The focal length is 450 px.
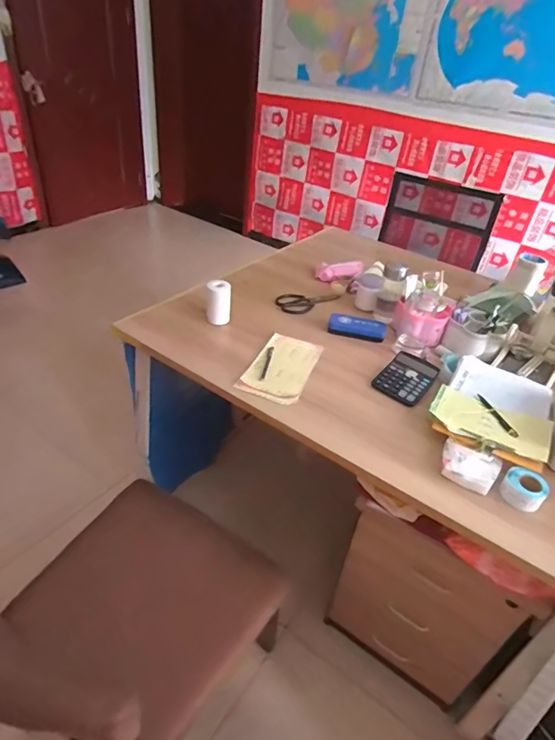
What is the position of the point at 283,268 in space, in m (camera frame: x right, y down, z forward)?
(0.021, -0.368, 1.650)

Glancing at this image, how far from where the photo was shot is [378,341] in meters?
1.227

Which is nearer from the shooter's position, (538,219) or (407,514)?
(407,514)

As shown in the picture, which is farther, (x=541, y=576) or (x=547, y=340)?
(x=547, y=340)

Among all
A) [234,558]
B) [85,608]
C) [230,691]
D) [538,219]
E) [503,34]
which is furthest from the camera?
[538,219]

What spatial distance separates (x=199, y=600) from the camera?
3.123 feet

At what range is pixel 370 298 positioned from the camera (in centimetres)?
132.0

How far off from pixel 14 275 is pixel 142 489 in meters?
1.849

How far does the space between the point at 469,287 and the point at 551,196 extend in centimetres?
100.7

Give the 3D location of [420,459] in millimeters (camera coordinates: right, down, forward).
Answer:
(285, 178, 900)

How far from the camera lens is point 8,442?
1.657m

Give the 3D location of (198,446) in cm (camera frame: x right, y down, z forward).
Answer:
(-32.8, 31.5, 187.9)

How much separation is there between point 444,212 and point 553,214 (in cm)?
54.8

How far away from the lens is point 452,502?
838 mm

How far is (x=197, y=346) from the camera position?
1252mm

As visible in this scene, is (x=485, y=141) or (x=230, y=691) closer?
(x=230, y=691)

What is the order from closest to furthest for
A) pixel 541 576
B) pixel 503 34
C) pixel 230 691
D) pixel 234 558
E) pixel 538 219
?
pixel 541 576
pixel 234 558
pixel 230 691
pixel 503 34
pixel 538 219

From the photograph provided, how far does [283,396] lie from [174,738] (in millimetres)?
644

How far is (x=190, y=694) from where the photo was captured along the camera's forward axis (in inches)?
31.75

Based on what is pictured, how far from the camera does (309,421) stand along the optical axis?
3.168 feet

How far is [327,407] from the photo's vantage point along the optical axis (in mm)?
1001

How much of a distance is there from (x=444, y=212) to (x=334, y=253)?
1.207 m

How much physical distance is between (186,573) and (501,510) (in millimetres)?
659
